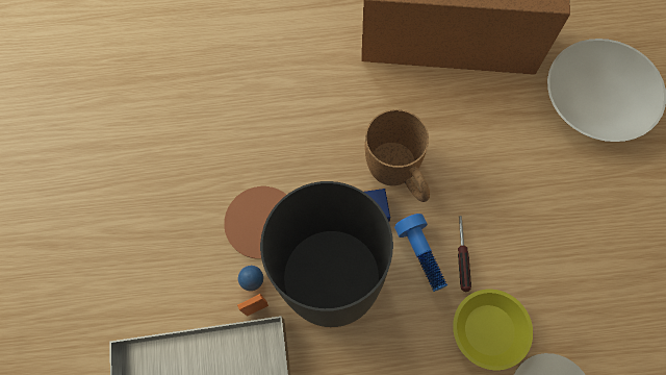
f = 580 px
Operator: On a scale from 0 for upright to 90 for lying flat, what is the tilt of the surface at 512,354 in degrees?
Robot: about 41°
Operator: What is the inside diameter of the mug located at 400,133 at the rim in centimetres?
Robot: about 7.1cm
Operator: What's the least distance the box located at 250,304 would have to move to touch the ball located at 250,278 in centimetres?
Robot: about 1.5cm
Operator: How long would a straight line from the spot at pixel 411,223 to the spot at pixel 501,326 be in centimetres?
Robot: about 15.9cm
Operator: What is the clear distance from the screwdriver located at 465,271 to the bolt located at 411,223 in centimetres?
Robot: about 2.0cm
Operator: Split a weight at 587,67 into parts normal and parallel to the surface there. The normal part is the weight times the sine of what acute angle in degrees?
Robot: about 62°
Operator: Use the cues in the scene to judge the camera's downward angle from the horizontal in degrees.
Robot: about 70°
